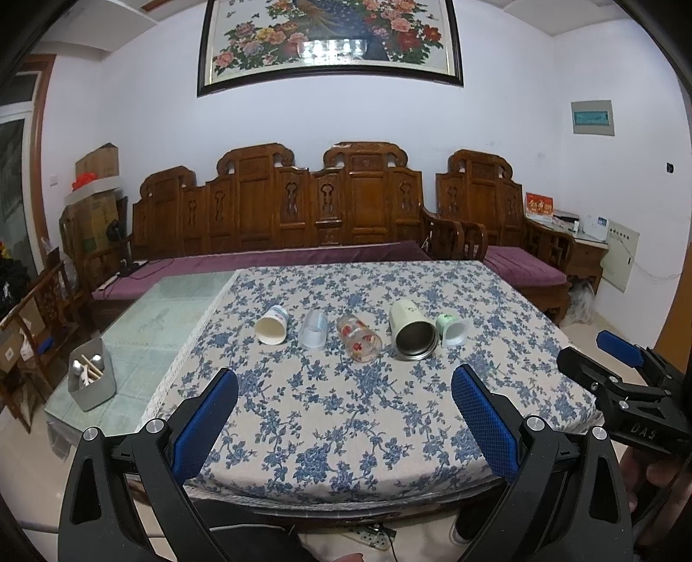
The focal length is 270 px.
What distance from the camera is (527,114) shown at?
1326 millimetres

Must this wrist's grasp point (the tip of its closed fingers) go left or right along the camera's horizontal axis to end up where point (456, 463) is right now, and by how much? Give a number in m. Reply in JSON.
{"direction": "right", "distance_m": 0.159}

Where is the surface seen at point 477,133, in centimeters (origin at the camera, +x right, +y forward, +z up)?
(90.8, 142.2, 110.4)

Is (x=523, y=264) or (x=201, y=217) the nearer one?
(x=523, y=264)

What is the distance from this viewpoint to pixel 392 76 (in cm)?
127.5

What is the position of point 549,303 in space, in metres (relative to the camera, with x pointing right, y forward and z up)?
(1.150, 1.175, -0.054)

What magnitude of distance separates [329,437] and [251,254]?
1.35m

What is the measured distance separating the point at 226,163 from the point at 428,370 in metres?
1.68

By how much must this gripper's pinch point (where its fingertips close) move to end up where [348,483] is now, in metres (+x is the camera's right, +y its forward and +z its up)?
(0.004, 0.159, -0.220)

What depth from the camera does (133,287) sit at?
1.11 metres

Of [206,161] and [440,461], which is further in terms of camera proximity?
[206,161]

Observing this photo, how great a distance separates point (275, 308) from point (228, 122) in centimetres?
150.7

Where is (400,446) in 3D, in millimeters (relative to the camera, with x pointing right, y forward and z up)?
(81, 339, -225)

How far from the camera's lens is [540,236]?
1377 mm

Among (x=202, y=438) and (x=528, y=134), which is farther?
(x=528, y=134)

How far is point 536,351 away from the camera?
498 millimetres

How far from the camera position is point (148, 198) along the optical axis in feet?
4.82

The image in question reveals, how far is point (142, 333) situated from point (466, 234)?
53.86 inches

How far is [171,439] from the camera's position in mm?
64

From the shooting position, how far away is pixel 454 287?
31.91 inches

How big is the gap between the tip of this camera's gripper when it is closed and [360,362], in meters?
0.40

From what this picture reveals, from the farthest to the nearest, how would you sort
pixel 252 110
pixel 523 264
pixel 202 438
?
pixel 252 110, pixel 523 264, pixel 202 438

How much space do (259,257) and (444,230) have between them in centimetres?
101.1

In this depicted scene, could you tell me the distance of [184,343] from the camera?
1.853 ft

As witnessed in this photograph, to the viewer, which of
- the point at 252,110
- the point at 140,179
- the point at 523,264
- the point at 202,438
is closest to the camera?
the point at 202,438

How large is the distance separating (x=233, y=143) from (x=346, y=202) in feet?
2.82

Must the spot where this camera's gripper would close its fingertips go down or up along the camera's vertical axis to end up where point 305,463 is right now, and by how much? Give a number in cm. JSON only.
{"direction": "down", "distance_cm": 20.5}
